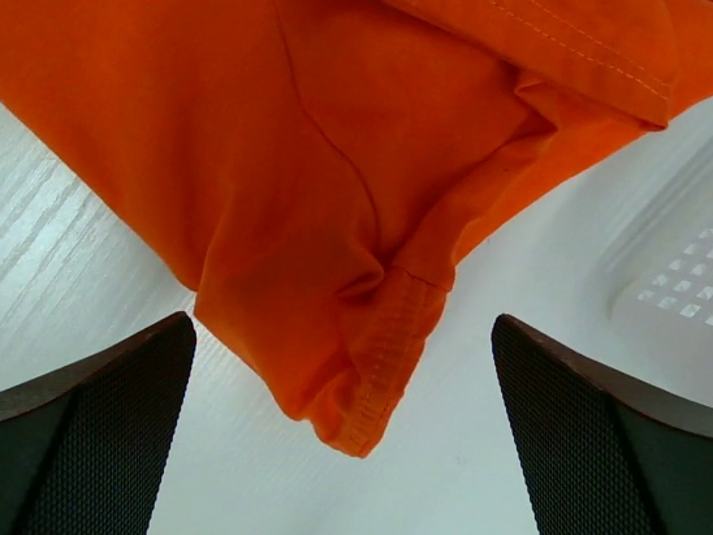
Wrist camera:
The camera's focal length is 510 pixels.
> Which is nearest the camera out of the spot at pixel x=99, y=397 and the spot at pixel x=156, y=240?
the spot at pixel x=99, y=397
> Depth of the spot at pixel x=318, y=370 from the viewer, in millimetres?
185 mm
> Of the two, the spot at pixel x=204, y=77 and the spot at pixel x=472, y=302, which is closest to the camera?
the spot at pixel x=204, y=77
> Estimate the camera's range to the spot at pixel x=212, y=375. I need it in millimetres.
213 mm
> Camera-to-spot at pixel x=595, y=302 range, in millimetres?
264 mm
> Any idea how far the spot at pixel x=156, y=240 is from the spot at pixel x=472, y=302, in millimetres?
142 mm
